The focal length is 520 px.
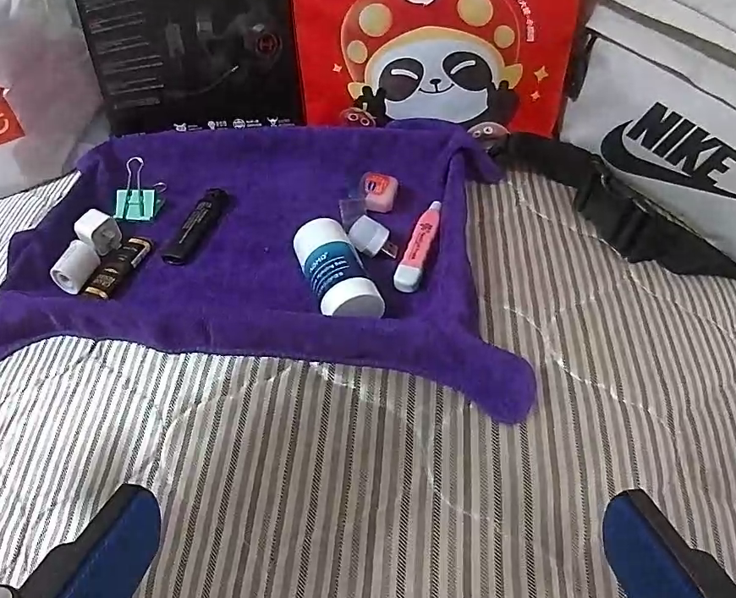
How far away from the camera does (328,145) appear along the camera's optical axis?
42.5 centimetres

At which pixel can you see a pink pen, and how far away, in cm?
(414, 248), 35.0 cm

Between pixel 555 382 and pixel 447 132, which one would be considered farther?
pixel 447 132

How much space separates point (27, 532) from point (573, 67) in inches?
20.84

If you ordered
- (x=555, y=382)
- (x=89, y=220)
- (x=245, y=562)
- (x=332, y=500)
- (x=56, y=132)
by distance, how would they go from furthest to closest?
(x=56, y=132)
(x=89, y=220)
(x=555, y=382)
(x=332, y=500)
(x=245, y=562)

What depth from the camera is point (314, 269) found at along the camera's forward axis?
0.318 meters

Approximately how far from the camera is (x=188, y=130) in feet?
1.445

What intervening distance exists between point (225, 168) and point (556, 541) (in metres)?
0.388

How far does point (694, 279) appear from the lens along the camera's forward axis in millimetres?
349

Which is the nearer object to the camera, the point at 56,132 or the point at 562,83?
the point at 562,83

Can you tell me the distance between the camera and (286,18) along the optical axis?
1.302ft

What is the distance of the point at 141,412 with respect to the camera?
0.295 meters

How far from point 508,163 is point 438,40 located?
0.420 ft

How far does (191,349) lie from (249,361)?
40mm

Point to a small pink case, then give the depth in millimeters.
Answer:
(378, 189), 387 millimeters

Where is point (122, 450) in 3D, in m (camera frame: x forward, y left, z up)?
(0.278, 0.148, -0.088)

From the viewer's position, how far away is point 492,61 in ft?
1.286

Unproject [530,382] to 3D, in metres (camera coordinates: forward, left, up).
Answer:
(0.271, -0.089, -0.045)

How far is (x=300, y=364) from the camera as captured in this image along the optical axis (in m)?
0.313
